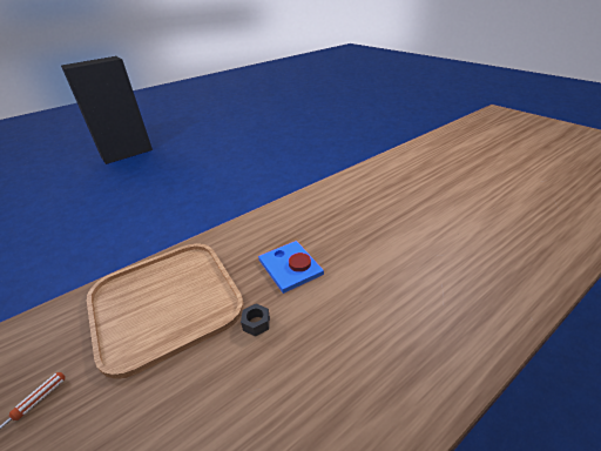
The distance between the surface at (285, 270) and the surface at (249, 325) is 127 mm.
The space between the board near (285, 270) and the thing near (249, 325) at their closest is 49 mm.
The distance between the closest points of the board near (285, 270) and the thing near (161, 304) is 61 mm.
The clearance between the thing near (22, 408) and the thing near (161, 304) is 37 mm.
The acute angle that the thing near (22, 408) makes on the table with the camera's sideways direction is 59°.
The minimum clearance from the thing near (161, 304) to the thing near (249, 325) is 7 mm.
